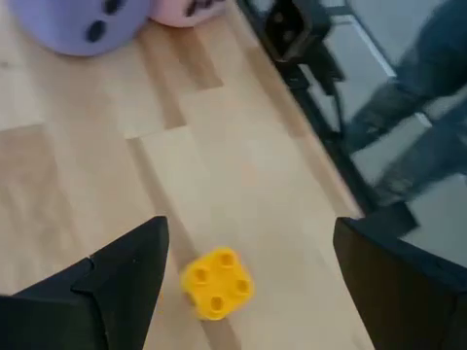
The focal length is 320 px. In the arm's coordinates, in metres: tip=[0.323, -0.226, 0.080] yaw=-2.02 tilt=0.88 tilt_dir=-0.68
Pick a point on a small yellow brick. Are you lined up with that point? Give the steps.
Small yellow brick: at (217, 282)
Spot straight below the gripper: (215, 272)
Offset right in the picture ≈ 0.002 m
Offset up in the picture ≈ -0.005 m
Picture right, in the arm's axes = (cos(yaw), sin(yaw)) = (cos(-2.02), sin(-2.02)) = (-0.434, -0.901)
Picture up, in the arm's axes = (-sin(yaw), cos(yaw)) = (0.901, -0.434)
Move = offset right * picture right + offset up * picture up = 0.002 * (-0.434, -0.901) + (-0.005) * (0.901, -0.434) = (-0.005, 0.000) m
Target = tip + move = (0.323, -0.226) + (-0.005, 0.000) = (0.318, -0.226) m
Length of the move = sqrt((-0.005)^2 + 0.000^2) = 0.005 m
Lined up (within 0.02 m)? 0.005 < 0.02, so yes
